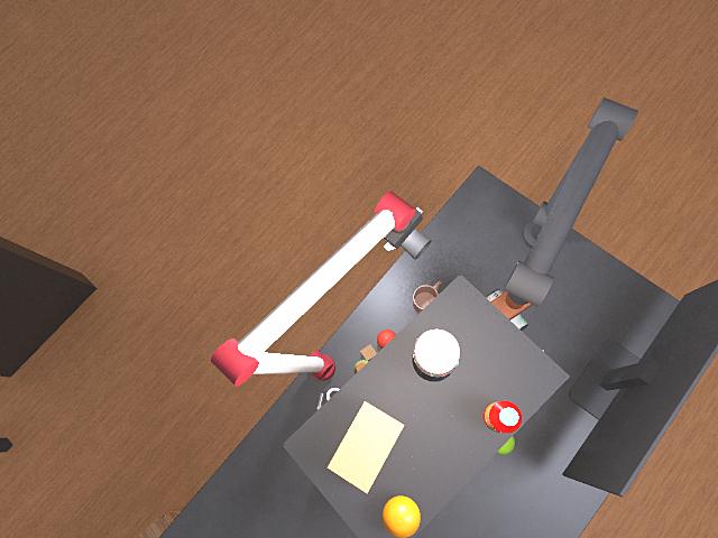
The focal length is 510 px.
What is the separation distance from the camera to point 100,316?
2.632m

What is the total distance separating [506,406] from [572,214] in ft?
1.527

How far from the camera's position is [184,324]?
257.7 centimetres

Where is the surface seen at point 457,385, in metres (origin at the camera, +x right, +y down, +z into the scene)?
(0.191, 0.225, 0.985)

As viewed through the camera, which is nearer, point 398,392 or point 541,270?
point 398,392

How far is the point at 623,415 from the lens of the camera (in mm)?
1225

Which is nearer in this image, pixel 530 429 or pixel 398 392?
pixel 398 392

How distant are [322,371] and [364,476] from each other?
22.93 inches

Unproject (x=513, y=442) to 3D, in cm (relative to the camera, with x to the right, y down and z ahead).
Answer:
(42.7, 48.0, 140.6)

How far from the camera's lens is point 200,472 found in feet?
7.756

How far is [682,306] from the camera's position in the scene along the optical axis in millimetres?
1376

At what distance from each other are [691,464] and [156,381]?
247.0 cm

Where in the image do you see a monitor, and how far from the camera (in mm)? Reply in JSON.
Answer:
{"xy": [642, 392], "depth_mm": 1213}

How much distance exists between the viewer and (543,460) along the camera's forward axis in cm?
143.6

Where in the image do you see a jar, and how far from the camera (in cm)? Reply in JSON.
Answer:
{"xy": [435, 354], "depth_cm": 86.6}

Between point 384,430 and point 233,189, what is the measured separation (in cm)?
213.6

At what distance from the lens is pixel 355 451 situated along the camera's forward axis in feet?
2.920

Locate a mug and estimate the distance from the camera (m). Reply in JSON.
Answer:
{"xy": [424, 296], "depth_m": 1.598}

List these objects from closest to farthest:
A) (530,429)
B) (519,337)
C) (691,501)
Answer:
1. (519,337)
2. (530,429)
3. (691,501)

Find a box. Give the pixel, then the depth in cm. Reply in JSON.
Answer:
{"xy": [366, 446], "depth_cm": 89.1}

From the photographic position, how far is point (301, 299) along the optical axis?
36.88 inches
